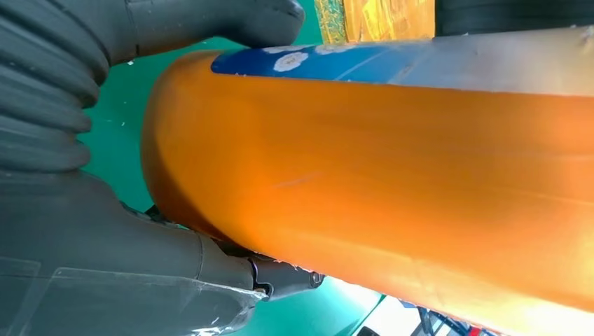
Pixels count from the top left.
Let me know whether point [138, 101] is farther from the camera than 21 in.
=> No
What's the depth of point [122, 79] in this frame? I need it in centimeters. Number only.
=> 20.9
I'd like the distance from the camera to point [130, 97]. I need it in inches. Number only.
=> 8.5
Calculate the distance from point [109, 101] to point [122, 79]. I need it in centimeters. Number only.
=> 1.8
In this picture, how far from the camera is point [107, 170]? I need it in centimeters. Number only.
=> 22.7
